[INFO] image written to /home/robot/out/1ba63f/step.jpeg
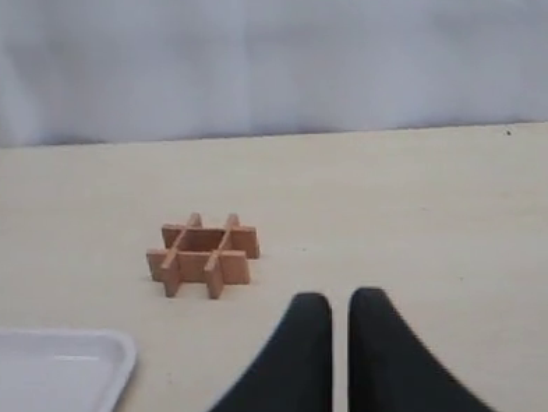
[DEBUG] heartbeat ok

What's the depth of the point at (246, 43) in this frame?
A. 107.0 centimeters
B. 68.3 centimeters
B

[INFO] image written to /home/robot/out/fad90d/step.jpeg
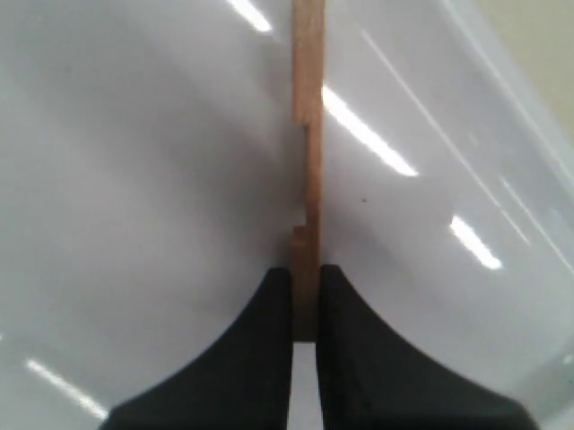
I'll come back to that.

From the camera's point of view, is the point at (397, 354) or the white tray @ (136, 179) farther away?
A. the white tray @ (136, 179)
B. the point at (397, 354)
A

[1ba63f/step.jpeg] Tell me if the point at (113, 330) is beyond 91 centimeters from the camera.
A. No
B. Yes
A

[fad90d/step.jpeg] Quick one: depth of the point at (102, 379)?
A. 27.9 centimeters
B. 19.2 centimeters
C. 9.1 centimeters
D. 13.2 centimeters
D

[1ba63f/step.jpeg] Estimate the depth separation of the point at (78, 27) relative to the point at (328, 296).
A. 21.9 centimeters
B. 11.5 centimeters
A

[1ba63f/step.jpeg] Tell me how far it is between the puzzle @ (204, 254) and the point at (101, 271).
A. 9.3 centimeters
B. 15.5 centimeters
A

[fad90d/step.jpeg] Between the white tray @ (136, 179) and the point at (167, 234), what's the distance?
1.7 centimeters

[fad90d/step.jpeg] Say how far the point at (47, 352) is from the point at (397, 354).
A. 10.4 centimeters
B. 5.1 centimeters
A

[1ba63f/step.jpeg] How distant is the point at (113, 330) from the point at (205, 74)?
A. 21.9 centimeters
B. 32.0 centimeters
B

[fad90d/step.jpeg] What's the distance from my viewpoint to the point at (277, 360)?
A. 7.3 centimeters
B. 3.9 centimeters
A

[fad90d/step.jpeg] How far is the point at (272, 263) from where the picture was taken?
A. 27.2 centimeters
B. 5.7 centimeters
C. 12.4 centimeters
C

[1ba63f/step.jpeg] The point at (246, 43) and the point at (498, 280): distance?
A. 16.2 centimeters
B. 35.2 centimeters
B

